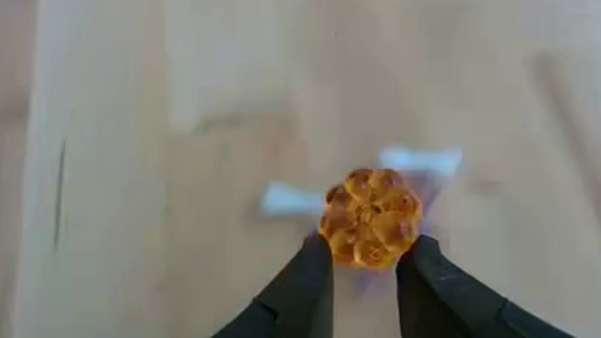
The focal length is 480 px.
[request] The surface at [39, 40] is how far from the camera? Reply in plain English.
[reply] 18.4cm.
[request] Depth order question: does the surface at [358, 42] come after the surface at [529, 233] going away from the camera? Return a boolean.
[reply] True
[request] Not the pixel distance, the real one: how far is the surface at [39, 40] from the surface at [529, 233]? Reply in plain English.
[reply] It's about 18.5cm.
[request] Does the surface at [231, 260] sit beyond the 6cm mark from the camera? Return a boolean.
[reply] True
